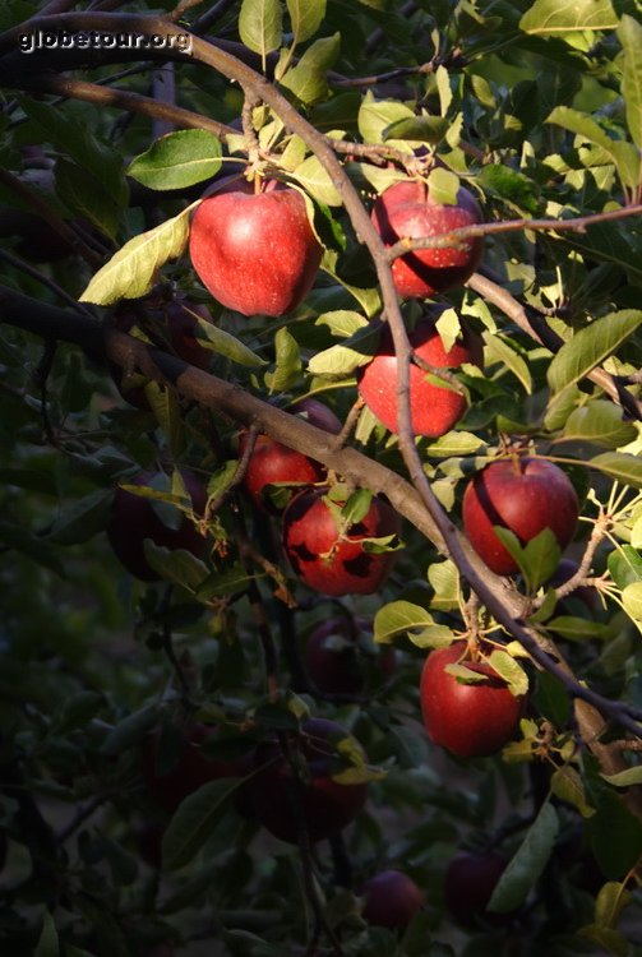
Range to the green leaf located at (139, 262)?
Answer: ~108.7 cm.
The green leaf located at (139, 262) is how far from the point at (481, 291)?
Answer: ~20.3 cm.
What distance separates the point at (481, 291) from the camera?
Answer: ~114.6 cm.
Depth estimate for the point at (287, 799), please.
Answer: ~140.8 cm.
